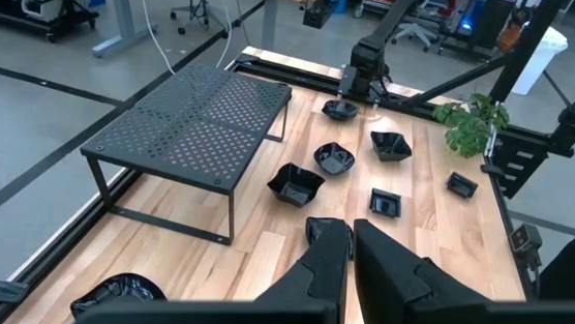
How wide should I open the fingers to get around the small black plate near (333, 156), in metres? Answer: Somewhere near 0.078 metres.
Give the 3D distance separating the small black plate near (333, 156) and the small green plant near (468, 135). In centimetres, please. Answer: They're about 34.3 centimetres apart.
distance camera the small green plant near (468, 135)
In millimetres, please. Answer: 798 millimetres.
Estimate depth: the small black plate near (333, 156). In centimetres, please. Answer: Around 71.5 centimetres.
